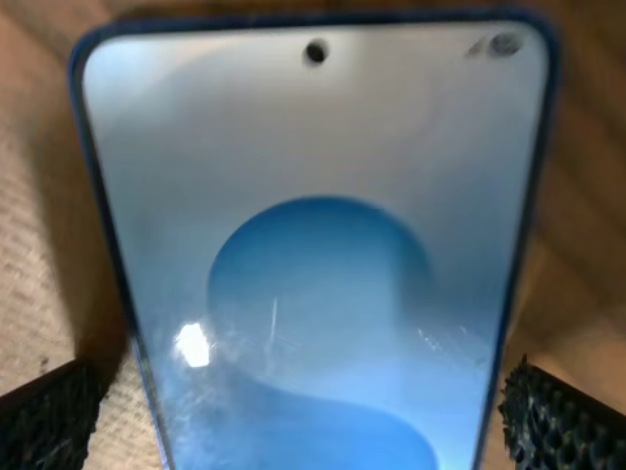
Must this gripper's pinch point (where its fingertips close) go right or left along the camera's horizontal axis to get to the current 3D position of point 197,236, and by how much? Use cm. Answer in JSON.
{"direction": "left", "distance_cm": 1.9}

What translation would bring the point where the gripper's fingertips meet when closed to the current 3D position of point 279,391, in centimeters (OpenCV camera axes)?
(-0.5, 0.1, 0.0)

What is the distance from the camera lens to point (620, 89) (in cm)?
7.9

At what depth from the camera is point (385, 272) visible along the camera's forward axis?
8.6cm

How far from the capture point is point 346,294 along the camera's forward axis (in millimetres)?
87

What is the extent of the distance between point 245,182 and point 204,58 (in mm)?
21

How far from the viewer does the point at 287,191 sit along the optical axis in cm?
7.7

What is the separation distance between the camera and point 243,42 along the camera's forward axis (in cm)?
6.7

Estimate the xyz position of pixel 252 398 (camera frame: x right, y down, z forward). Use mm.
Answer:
(-14, 37, 96)

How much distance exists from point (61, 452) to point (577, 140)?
118 millimetres

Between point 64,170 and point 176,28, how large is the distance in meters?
0.034

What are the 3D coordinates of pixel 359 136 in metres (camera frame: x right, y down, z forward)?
(0.008, -0.017, 0.074)

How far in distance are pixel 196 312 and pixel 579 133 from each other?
0.083 m

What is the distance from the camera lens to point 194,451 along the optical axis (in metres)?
0.103

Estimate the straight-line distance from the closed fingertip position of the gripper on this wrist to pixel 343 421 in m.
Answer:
0.015

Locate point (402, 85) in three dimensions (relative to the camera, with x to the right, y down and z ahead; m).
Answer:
(0.015, -0.025, 0.071)

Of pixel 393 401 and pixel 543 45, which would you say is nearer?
pixel 543 45

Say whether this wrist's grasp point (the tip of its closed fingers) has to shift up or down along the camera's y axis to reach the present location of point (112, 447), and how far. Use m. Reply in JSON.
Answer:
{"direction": "down", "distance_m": 0.020}

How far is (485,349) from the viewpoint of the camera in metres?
0.098

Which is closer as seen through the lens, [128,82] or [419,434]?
[128,82]

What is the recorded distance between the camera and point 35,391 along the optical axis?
75mm

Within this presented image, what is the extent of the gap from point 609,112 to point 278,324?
76 mm

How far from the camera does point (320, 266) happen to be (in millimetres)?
84

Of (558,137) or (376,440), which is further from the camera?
(376,440)

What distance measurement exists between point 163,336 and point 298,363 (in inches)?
1.16
